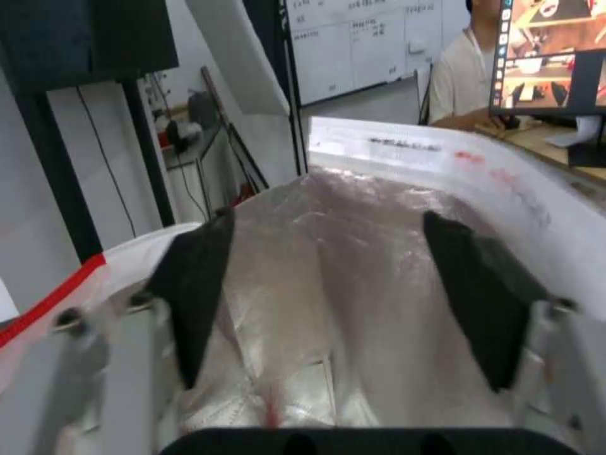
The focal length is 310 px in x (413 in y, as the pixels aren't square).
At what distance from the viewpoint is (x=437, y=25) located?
255.3 centimetres

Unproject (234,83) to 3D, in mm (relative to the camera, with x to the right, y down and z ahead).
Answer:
(-387, -606, 1732)

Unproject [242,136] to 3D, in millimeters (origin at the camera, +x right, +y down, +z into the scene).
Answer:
(-551, -613, 2811)

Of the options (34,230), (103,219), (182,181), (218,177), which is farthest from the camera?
(218,177)

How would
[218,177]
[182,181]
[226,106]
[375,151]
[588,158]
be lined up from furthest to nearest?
[226,106] → [218,177] → [182,181] → [588,158] → [375,151]

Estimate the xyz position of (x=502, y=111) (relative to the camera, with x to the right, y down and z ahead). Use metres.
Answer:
(0.671, -0.288, 1.019)

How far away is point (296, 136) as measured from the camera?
2.182 m

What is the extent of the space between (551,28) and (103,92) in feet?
4.879

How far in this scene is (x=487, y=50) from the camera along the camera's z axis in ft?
5.326

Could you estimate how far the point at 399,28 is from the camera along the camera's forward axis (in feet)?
8.265

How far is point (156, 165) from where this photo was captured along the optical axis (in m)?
1.263

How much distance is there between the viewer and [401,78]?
2.627m

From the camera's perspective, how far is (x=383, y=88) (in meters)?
2.770

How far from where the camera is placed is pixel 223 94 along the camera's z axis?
8.828ft

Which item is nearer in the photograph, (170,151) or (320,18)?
(170,151)

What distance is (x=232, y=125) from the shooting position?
107.71 inches

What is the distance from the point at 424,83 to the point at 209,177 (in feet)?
4.616

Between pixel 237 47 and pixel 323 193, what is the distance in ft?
4.622

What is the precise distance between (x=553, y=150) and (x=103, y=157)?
149.7 cm

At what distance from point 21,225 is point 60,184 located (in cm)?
11.0

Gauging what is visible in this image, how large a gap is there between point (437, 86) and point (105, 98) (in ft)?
5.127

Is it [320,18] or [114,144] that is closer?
[114,144]

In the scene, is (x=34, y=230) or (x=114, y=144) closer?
(x=34, y=230)
